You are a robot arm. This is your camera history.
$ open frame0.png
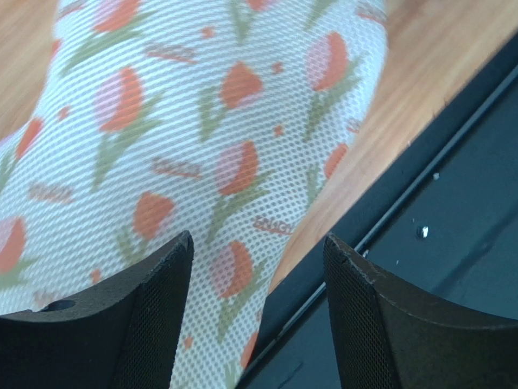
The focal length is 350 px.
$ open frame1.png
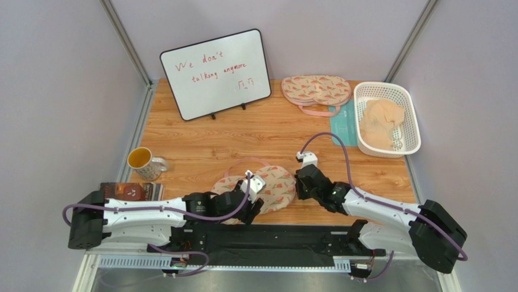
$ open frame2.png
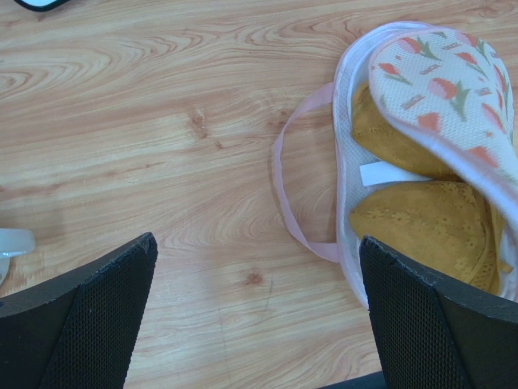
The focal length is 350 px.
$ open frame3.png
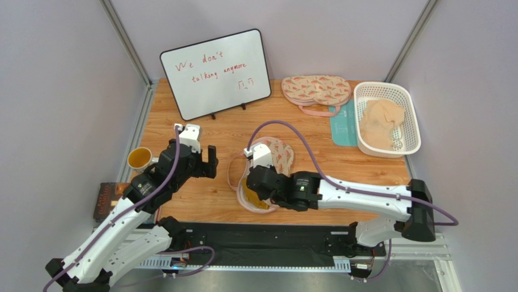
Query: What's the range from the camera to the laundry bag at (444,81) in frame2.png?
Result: About 281 millimetres.
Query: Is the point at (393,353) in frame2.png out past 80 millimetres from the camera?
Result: Yes.
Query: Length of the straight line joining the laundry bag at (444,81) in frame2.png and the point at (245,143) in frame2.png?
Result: About 192 millimetres.
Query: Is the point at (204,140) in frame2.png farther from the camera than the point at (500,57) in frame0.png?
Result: Yes.
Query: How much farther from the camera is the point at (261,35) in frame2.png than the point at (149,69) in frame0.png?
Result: 236 millimetres.
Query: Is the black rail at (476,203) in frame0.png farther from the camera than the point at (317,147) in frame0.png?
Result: Yes.
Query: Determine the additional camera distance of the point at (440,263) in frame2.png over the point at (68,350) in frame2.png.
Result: About 211 millimetres.
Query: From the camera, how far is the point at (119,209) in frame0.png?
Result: About 155 millimetres.
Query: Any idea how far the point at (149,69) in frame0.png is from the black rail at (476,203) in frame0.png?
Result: About 220 millimetres.
